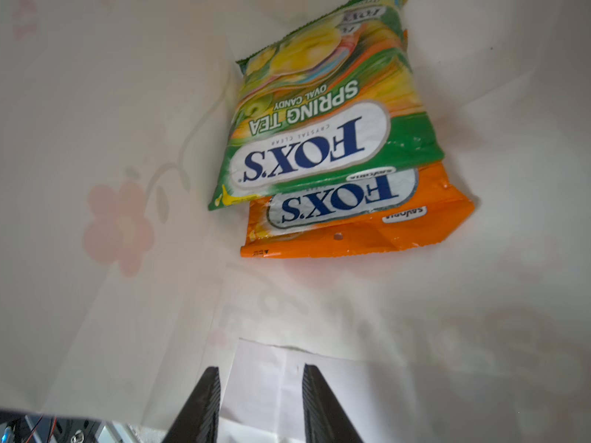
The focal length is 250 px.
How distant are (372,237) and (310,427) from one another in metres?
0.105

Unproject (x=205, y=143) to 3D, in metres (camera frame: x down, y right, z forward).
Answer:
(-0.055, -0.069, 0.185)

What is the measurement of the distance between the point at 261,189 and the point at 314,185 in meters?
0.034

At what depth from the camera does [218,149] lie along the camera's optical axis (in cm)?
19.8

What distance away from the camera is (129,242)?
0.116 m

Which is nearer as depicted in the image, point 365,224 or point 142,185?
point 142,185

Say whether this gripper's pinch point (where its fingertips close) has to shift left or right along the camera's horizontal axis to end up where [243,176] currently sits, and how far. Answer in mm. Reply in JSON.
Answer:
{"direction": "left", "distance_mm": 22}

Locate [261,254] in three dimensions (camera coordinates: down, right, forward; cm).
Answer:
(2.1, -2.4, 16.6)

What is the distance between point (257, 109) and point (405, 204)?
11.8cm

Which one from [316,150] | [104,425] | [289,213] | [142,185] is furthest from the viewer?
[104,425]

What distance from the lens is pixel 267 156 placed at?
0.550 ft

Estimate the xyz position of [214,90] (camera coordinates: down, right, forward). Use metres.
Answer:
(-0.100, -0.068, 0.203)

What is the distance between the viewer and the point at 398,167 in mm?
140

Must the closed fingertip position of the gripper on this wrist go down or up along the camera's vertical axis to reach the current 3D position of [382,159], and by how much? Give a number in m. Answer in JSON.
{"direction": "up", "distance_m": 0.086}

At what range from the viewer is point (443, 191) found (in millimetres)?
159

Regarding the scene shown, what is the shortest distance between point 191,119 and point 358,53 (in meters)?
0.117

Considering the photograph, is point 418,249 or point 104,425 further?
point 104,425

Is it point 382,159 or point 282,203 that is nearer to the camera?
point 382,159

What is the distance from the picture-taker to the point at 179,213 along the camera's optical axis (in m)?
0.151

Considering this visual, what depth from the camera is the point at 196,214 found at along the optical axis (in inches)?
6.51

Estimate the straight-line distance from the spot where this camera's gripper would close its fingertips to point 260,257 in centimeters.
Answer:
8.4

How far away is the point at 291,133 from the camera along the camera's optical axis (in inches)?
6.56

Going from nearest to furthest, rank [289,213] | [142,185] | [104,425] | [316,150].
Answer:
[142,185]
[316,150]
[289,213]
[104,425]

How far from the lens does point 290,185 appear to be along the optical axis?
0.508ft

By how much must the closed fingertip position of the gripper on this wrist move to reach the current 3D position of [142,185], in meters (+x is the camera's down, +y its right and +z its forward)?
(-0.075, -0.070, 0.039)

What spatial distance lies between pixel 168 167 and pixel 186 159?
1.8 cm

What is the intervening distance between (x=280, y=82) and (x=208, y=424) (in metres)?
0.195
